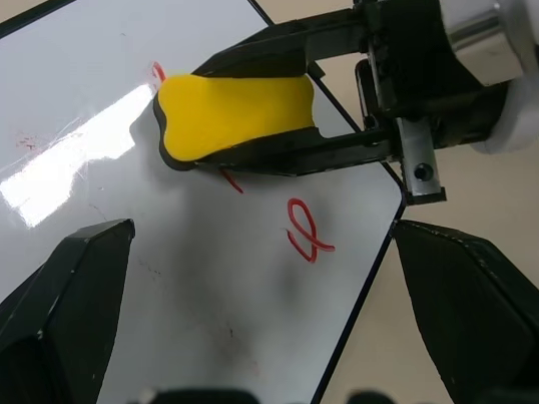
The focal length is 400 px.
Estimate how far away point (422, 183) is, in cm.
13.8
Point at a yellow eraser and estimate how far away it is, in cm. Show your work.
Location: (232, 117)
Opposite edges: (165, 119), (312, 108)
Size in the image = sqrt((312 - 165)^2 + (119 - 108)^2) = 147 px
Physical size ≈ 6.1 cm
Depth = focal length * physical size / size in the image = 400 * 6.1 / 147 = 16.6 cm
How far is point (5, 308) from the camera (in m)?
0.065
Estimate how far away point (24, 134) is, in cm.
14.3
